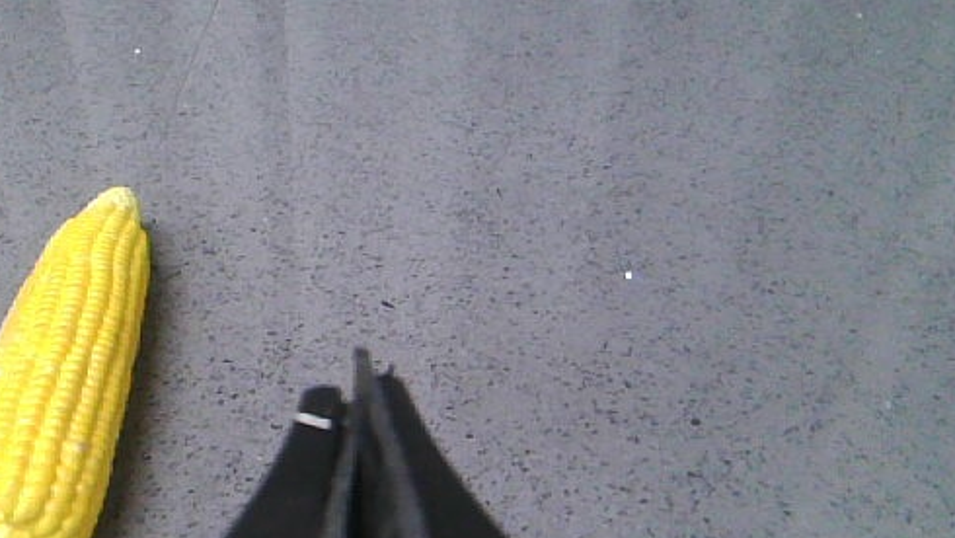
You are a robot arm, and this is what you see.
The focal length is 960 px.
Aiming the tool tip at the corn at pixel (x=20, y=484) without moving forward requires 9.7 centimetres to the left and 10.6 centimetres down.
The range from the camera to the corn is 27.9 centimetres.
